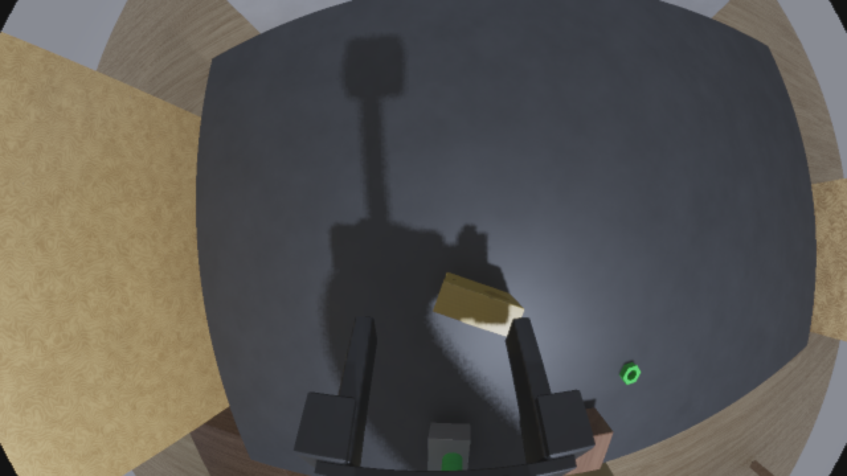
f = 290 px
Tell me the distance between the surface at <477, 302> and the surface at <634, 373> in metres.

0.21 m

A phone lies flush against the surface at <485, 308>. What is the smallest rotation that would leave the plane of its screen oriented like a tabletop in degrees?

0°

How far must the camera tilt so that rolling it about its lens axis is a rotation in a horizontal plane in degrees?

7°

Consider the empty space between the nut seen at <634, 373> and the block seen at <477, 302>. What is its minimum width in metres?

0.15 m

